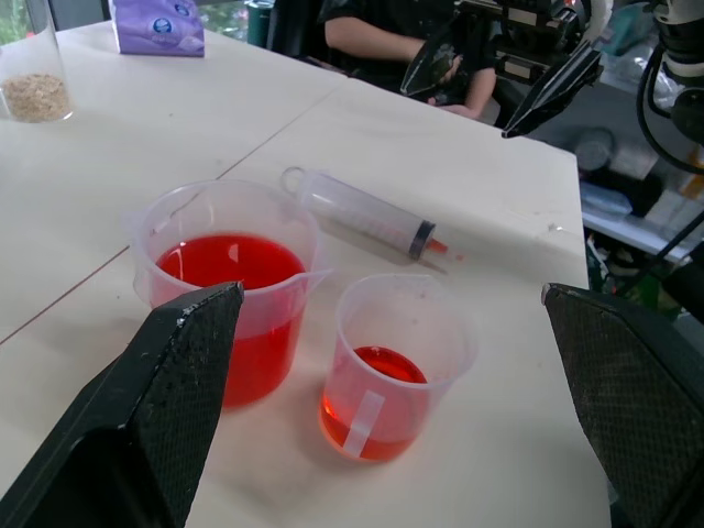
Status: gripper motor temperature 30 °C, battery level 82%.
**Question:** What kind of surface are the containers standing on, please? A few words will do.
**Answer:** A white tabletop

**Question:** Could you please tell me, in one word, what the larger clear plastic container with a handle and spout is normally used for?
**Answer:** Measuring

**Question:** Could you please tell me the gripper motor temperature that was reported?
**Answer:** The gripper motor temperature is 30 °C.

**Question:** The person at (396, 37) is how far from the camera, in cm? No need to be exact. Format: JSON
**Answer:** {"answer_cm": 105}

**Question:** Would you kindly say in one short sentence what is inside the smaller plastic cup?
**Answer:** There is a red liquid in the smaller plastic cup.

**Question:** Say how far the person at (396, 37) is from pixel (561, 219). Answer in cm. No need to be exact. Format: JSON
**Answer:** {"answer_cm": 75}

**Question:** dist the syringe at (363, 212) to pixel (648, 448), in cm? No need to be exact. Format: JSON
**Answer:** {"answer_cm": 35}

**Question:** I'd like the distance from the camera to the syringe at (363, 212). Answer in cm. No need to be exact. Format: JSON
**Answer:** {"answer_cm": 40}

